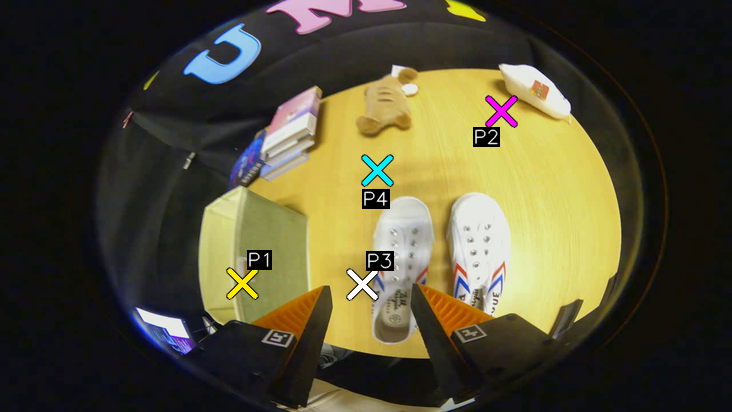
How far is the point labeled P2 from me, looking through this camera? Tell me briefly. Maybe 272 millimeters.
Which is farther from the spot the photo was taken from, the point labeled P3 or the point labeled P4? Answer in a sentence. The point labeled P4 is further.
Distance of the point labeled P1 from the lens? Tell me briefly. Close to 204 millimeters.
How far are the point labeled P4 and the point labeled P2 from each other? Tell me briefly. Close to 323 millimeters.
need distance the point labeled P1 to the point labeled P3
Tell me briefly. 196 millimeters or so.
